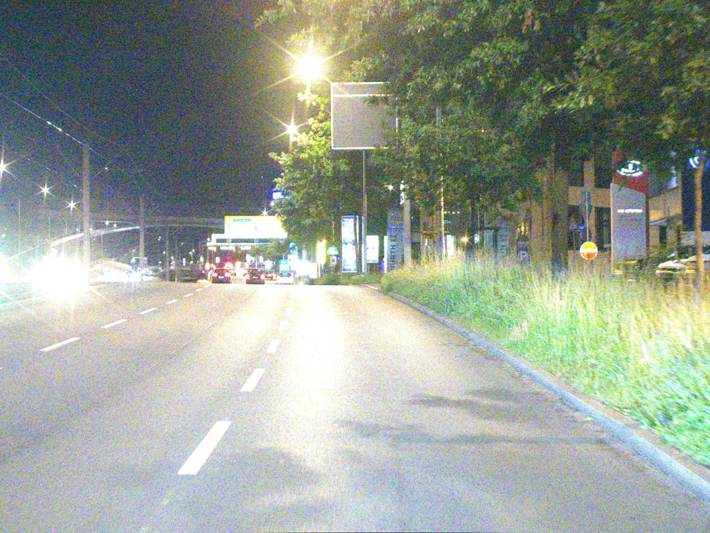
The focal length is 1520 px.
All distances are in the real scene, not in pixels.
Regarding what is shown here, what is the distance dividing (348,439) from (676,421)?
2610 millimetres

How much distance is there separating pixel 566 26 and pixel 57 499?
15590 millimetres

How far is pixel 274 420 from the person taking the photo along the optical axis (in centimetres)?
1337

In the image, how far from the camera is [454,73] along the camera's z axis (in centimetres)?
2382

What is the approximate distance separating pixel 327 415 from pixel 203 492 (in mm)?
4258

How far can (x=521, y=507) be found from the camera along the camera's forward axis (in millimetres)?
8891

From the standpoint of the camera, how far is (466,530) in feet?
27.0

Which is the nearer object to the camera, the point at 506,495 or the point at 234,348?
the point at 506,495

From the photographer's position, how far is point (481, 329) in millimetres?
26112

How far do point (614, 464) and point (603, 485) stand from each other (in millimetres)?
1067

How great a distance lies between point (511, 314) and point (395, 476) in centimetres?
1663

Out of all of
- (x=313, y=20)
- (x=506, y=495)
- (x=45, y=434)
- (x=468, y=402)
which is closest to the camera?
(x=506, y=495)

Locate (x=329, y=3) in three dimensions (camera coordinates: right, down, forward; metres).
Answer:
(-0.44, -4.43, 25.83)

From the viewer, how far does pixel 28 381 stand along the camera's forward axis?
16.8 metres

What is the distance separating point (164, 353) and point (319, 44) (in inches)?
291

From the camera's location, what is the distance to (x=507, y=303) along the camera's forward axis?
90.8 feet

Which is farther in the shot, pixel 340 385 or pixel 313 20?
pixel 313 20

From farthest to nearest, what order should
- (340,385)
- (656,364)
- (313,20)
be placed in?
(313,20) → (340,385) → (656,364)

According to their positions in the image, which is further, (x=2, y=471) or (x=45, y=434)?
(x=45, y=434)

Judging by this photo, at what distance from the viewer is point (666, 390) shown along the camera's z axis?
13.2 metres

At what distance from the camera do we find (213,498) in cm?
926

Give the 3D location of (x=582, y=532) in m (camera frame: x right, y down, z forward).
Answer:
(1.22, 1.42, 8.17)

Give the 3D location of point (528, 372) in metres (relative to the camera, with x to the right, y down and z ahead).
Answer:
(2.15, 1.31, 18.80)
